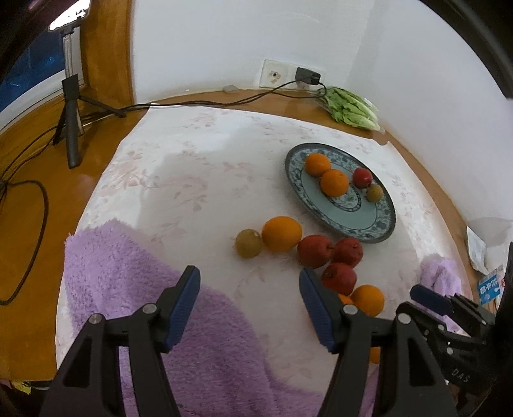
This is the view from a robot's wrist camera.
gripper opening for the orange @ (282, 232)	37mm
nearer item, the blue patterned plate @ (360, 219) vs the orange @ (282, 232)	the orange
